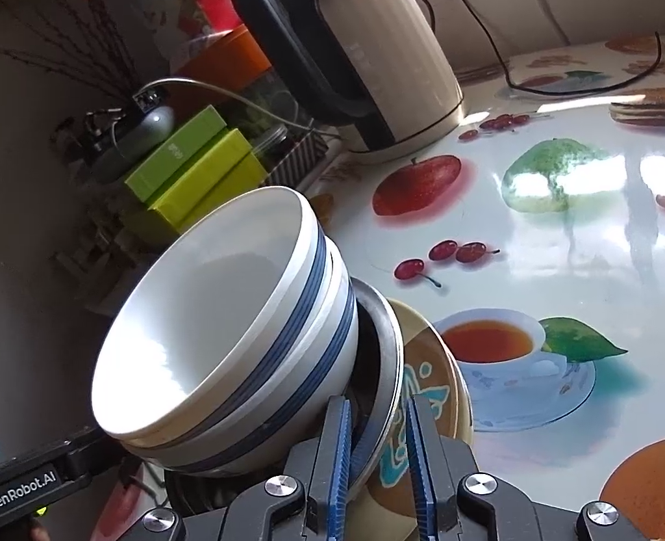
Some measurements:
how far away is point (586,335) from the camera in this shot
Round it. Reply in plain English.
Answer:
Point (586,335) sits about 15 centimetres away.
Compute the depth of point (99,127) in camera coordinates. Round it. Reply in plain English.
Answer:
It's 49 centimetres away.
What is the depth value of point (112,36)? Round it. Reply in plain English.
Answer:
66 centimetres, roughly.
Range to point (655,41)? Round it. Reply in plain English.
Answer:
Depth: 30 centimetres.
Point (242,69) and point (627,217): which of them is farther from the lens? Reply in plain English.
Answer:
Point (242,69), it's more distant.
How far do you reckon point (586,335) is from point (112,36)? Round it. Reply in plain English.
Answer:
Estimated: 96 centimetres.
